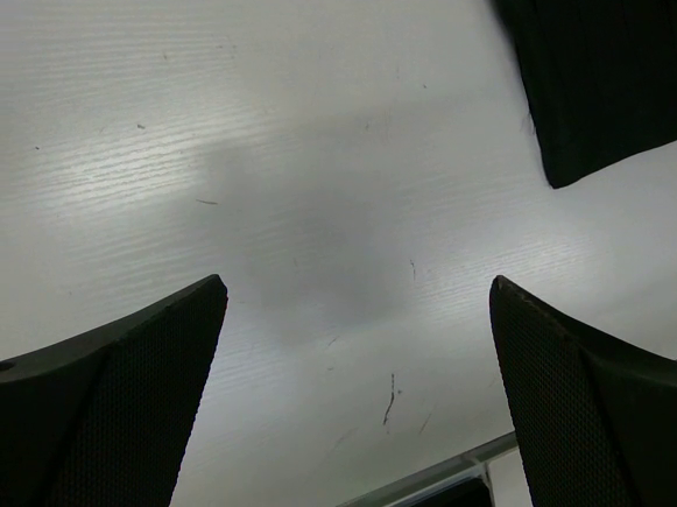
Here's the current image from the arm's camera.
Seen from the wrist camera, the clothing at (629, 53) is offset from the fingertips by 19.9 centimetres to the right.
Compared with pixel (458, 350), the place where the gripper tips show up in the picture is higher.
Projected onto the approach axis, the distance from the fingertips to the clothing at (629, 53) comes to 24.4 centimetres.
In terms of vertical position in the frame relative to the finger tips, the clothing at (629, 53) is further up.
